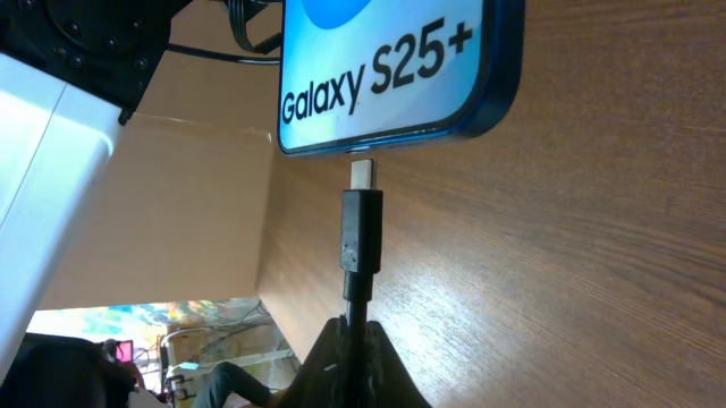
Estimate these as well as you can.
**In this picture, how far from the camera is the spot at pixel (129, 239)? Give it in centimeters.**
73.6 cm

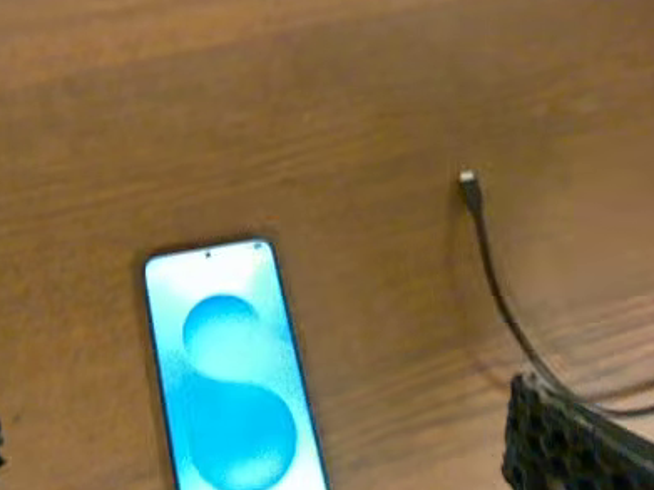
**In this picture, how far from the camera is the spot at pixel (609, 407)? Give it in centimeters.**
34.2 cm

